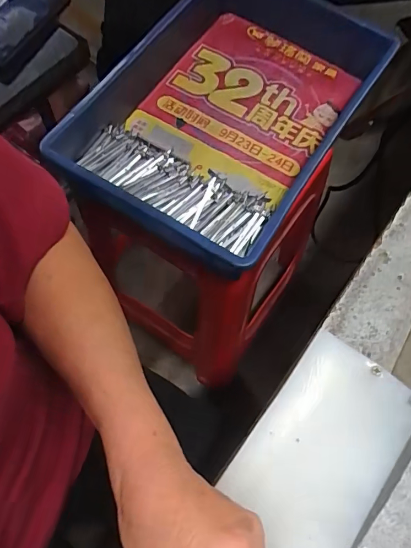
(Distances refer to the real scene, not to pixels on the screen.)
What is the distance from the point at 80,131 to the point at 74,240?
29.3cm

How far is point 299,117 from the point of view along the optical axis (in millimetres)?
627

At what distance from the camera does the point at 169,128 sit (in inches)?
23.55

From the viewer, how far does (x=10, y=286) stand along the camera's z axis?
0.262 m

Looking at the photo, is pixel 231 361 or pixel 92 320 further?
pixel 231 361

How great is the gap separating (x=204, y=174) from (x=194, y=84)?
15.4 cm

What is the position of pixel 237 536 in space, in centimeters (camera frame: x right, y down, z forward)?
(1.5, 12.5, 18.4)

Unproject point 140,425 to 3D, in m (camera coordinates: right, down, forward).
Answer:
(-0.037, 0.088, 0.231)

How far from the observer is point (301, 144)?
1.986 feet

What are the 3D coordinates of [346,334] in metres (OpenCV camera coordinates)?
(0.111, 0.049, 0.322)

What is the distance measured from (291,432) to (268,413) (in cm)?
2.0

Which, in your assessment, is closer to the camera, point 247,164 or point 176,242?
point 176,242

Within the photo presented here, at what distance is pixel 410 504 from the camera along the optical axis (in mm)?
268

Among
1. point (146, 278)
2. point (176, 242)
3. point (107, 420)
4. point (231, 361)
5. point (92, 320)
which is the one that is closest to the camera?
point (107, 420)

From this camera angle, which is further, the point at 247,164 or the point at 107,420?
the point at 247,164

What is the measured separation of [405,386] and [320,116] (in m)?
0.449

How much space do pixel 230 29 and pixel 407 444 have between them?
2.063 feet

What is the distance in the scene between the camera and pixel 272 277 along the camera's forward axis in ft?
3.306

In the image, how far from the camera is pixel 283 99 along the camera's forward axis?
62.9cm

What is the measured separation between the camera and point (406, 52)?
39.99 inches

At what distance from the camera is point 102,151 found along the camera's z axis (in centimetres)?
54.3

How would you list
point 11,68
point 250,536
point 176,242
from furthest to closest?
point 11,68 → point 176,242 → point 250,536

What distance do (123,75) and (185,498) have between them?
1.670 ft
